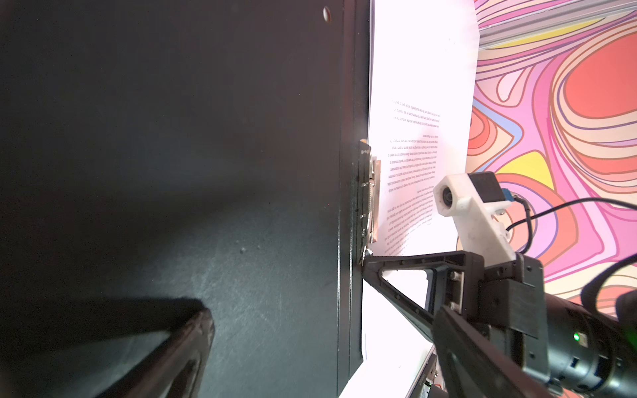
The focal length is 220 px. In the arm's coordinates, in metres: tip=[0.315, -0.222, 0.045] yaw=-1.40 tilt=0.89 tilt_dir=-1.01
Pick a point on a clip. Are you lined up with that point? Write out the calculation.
Clip: at (366, 203)
Where the gripper would land if lowered straight down: (263, 289)
Error right in the picture ≈ 0.105 m
Error up in the picture ≈ 0.029 m
Picture right, in the arm's axes = (cos(yaw), sin(yaw)) = (cos(-1.40), sin(-1.40)) = (0.170, -0.985)
Picture up, in the arm's axes = (-sin(yaw), cos(yaw)) = (0.985, 0.170)
Move = error right · picture right + error up · picture up = 0.105 · (0.170, -0.985) + 0.029 · (0.985, 0.170) = (0.046, -0.098) m
New position = tip + move = (0.315, -0.222) + (0.046, -0.098) = (0.361, -0.320) m
Length of the move = √(0.046² + (-0.098)²) = 0.108 m
Lined up (within 0.02 m)? 0.108 ≥ 0.02, so no
